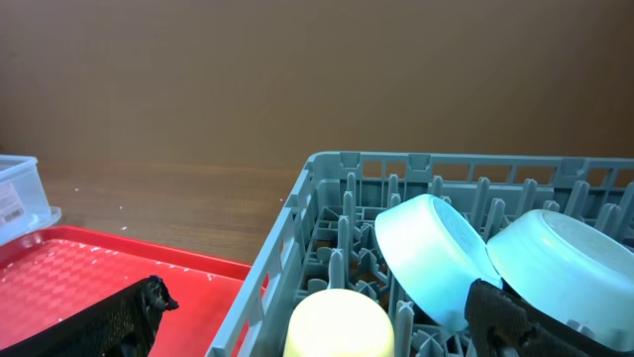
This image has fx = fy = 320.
Centering the tool tip on the grey rack at column 320, row 254 calls for a sideways translation of 6 millimeters right.
Looking down the gripper's axis, the fingertips are behind the grey rack at column 320, row 254 by 231 millimeters.
